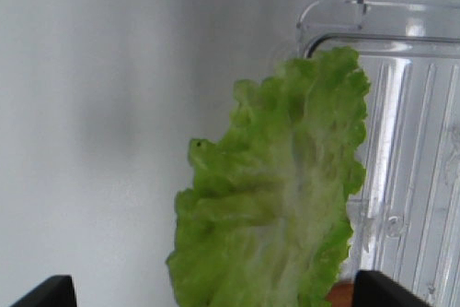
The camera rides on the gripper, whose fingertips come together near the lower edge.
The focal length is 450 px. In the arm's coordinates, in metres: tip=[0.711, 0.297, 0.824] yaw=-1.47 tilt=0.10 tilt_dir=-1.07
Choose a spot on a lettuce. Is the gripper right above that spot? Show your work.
Lettuce: pixel (275, 216)
Where the gripper would land: (207, 278)
Offset right in the picture ≈ 0.023 m
Offset up in the picture ≈ 0.013 m
Picture right, in the arm's axes = (cos(yaw), sin(yaw)) = (cos(-1.47), sin(-1.47)) = (0.101, -0.995)
Picture up, in the arm's axes = (-sin(yaw), cos(yaw)) = (0.995, 0.101)
Move = offset right × picture right + offset up × picture up = 0.023 × (0.101, -0.995) + 0.013 × (0.995, 0.101) = (0.015, -0.022) m
Target = tip + move = (0.711, 0.297) + (0.015, -0.022) = (0.726, 0.275) m
Distance to move = √(0.015² + (-0.022)²) = 0.027 m
Lined up (within 0.02 m)? 0.027 ≥ 0.02, so no
